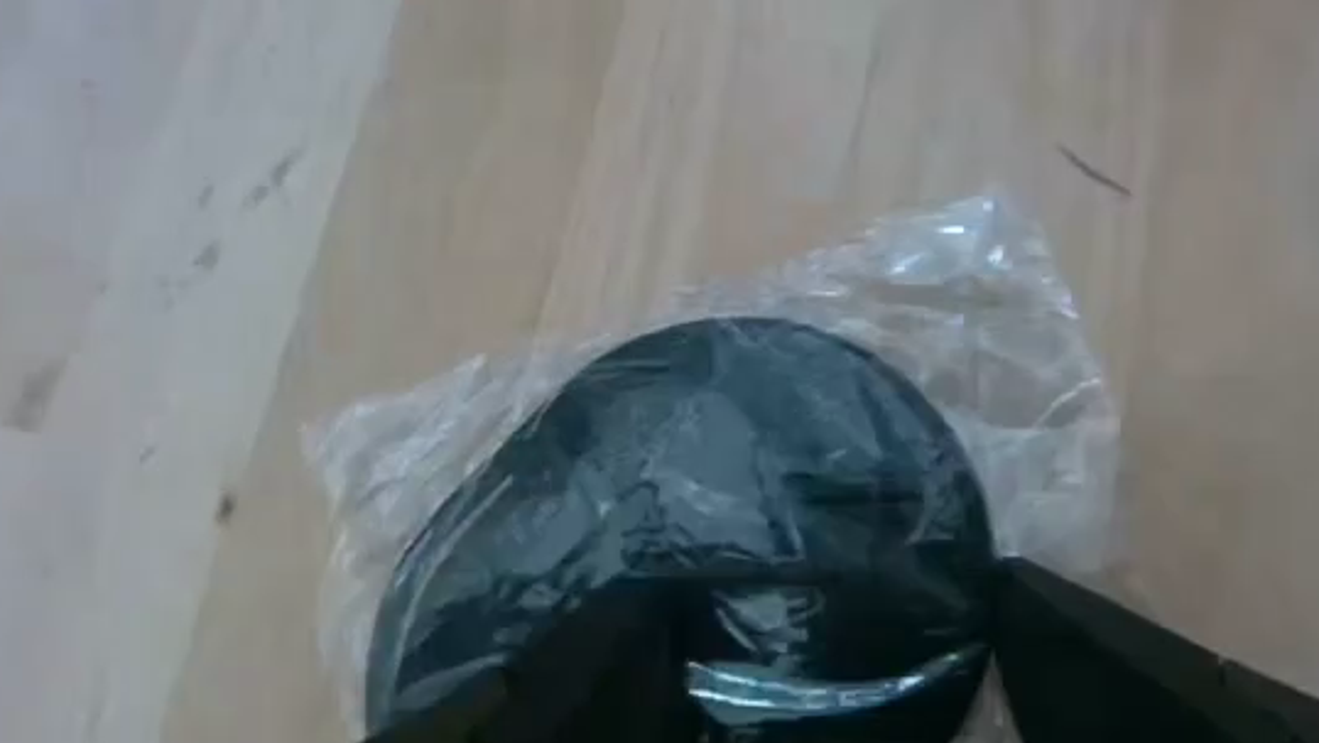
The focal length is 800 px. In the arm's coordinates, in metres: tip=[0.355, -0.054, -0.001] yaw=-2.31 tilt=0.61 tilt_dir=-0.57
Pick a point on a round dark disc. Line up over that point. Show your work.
Round dark disc: pixel (702, 525)
Spot straight below the gripper: (827, 589)
Offset right in the image ≈ -0.016 m
Offset up in the image ≈ 0.007 m
Image right, in the arm's axes = (cos(yaw), sin(yaw)) = (cos(-2.31), sin(-2.31)) = (-0.674, -0.739)
Image up, in the arm's axes = (-sin(yaw), cos(yaw)) = (0.739, -0.674)
Move = offset right · image right + offset up · image up = -0.016 · (-0.674, -0.739) + 0.007 · (0.739, -0.674) = (0.016, 0.007) m
Goal = tip + move = (0.355, -0.054) + (0.016, 0.007) = (0.371, -0.047) m
Length of the move = √(0.016² + 0.007²) = 0.017 m
Lined up before the move (within 0.02 m)? 0.017 < 0.02, so yes
